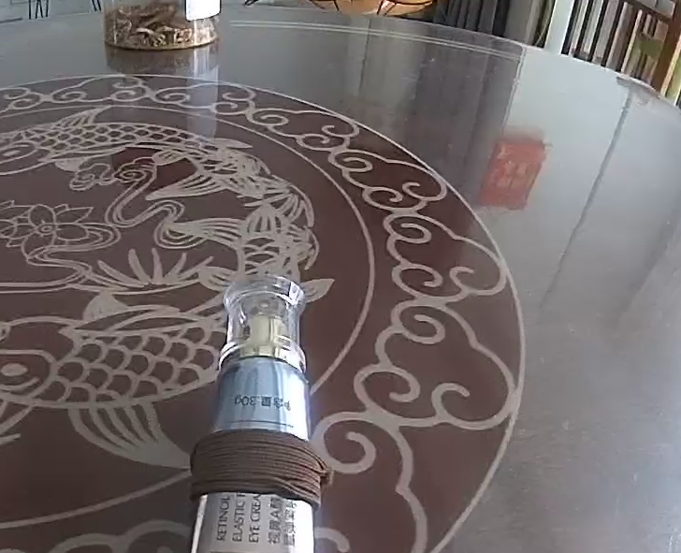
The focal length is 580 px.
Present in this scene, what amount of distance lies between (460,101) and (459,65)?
9.8 cm

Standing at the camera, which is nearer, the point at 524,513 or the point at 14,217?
the point at 524,513

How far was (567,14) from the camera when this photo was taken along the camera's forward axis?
2.07 m

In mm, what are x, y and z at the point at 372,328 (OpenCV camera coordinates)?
(10, 16, 176)

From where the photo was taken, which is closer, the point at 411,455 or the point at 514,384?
the point at 411,455

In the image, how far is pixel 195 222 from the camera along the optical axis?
0.664 feet

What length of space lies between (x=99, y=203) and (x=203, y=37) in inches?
8.61

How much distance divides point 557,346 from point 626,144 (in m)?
0.29

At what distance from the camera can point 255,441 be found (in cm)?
10.9

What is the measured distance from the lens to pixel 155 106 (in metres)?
0.28

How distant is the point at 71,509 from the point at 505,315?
15.0cm

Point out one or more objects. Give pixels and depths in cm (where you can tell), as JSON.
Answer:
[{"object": "dark round koi-pattern table", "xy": [598, 355], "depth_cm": 19.2}, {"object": "brown cord wrap", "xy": [257, 468]}]

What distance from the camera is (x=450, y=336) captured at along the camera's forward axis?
0.18m

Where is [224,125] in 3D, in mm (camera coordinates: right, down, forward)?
(-52, -74, 270)

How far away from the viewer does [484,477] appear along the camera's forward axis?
142 mm

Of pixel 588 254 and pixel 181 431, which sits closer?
pixel 181 431

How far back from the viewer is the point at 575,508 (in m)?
0.14

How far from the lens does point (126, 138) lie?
0.25 m
